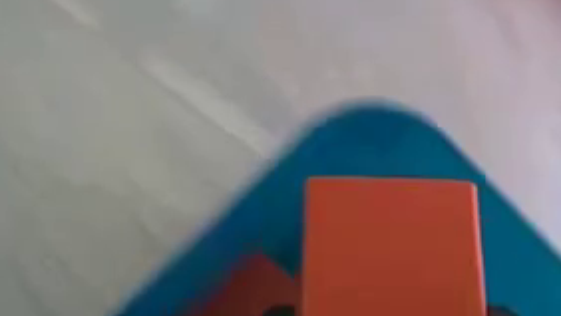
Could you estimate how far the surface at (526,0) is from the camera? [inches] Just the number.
8.6
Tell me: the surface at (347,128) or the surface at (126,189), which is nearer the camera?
surface at (347,128)
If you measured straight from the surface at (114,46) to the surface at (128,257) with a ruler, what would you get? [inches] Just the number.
2.5
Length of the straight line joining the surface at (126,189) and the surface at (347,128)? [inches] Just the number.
3.4
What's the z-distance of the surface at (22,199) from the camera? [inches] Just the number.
7.5
